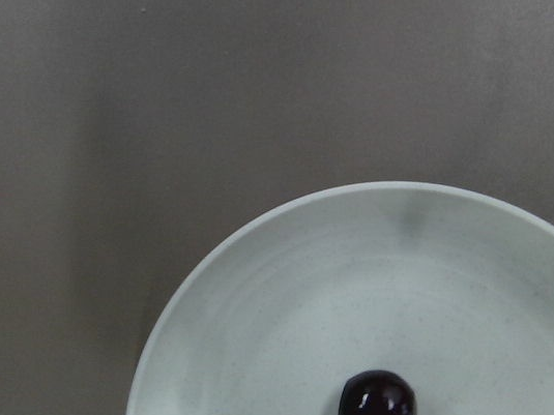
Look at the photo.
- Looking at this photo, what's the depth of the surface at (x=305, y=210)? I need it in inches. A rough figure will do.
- Approx. 7in.
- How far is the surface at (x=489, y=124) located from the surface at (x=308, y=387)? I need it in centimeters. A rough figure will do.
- Approx. 13cm.
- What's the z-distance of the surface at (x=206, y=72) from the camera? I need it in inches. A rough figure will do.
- Approx. 9in.
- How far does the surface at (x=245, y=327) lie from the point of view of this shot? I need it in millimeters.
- Approx. 194mm.
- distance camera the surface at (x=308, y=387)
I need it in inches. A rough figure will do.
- Approx. 8in.
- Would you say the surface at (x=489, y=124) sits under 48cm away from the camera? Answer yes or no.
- Yes.
